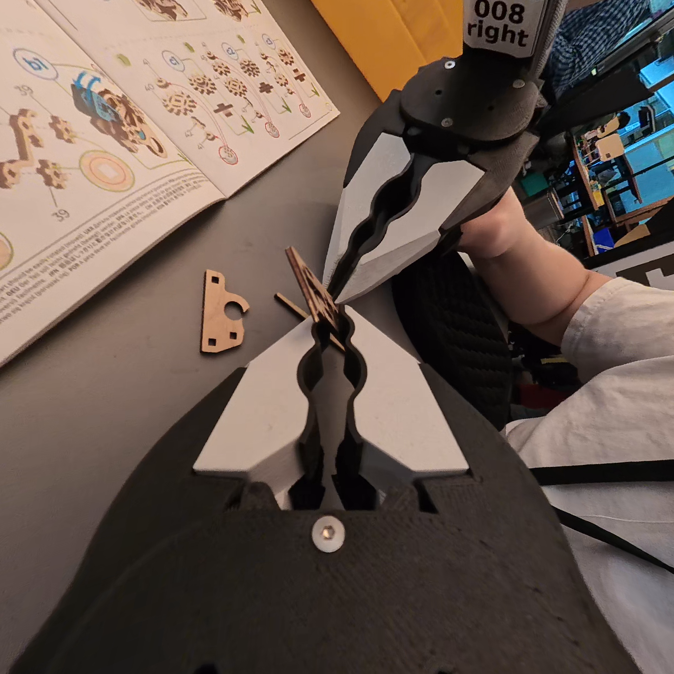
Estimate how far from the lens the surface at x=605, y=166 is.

Maybe 435.6 cm.

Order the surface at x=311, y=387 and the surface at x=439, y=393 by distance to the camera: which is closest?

Going with the surface at x=439, y=393.

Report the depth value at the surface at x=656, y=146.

Around 420.3 cm.

